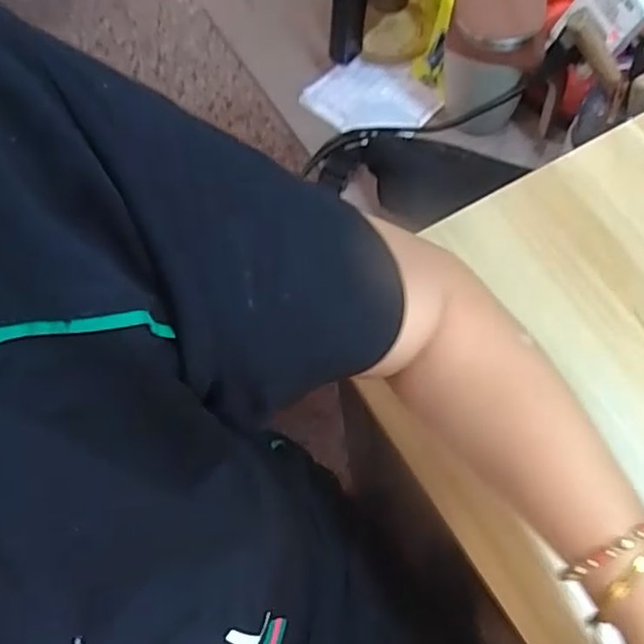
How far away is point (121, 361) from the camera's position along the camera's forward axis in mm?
174

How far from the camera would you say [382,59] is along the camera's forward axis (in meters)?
0.79

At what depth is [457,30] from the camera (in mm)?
639

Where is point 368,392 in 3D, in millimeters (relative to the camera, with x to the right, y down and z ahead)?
(33, 50, 416)

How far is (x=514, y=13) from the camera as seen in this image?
0.66m

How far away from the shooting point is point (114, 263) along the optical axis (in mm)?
172

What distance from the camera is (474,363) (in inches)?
11.61

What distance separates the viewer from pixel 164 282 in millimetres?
189

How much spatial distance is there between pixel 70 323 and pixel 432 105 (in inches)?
26.11

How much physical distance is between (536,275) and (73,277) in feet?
1.19

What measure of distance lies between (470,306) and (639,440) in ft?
0.63

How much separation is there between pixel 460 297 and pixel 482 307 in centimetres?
1.3

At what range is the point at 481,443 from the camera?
29.6 cm

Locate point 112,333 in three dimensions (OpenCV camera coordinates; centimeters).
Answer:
(-5.1, 0.5, 16.9)

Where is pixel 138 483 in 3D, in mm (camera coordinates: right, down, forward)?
(-52, 48, 185)

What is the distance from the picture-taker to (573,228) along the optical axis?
46.2 centimetres
